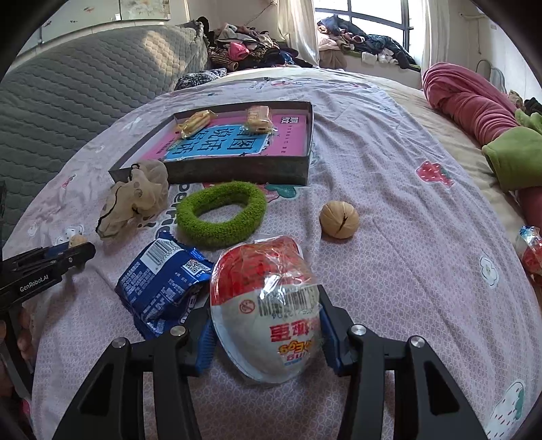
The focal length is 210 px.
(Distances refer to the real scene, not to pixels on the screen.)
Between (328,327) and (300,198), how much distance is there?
0.141 metres

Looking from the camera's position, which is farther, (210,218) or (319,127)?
(319,127)

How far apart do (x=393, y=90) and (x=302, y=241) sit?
1039 mm

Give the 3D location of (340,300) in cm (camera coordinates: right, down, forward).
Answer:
(4.5, 4.0, 12.3)

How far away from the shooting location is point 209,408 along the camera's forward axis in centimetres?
8.3

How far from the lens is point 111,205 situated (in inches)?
6.24

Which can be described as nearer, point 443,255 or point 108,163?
point 443,255

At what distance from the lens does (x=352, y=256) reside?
0.144 m

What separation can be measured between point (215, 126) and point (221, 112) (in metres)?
0.055

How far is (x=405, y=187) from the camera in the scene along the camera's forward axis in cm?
19.2

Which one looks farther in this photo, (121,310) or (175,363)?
(121,310)

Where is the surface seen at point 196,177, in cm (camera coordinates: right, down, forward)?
(-8.8, -7.1, 23.3)

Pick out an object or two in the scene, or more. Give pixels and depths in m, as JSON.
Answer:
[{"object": "red-and-white plastic-wrapped egg-shaped pack", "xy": [267, 311], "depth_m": 0.075}]

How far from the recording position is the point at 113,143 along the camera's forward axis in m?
0.413

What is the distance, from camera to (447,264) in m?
0.124

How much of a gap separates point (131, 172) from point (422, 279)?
27.6cm

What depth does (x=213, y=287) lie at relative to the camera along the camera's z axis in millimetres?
92

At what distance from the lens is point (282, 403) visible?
0.086 metres
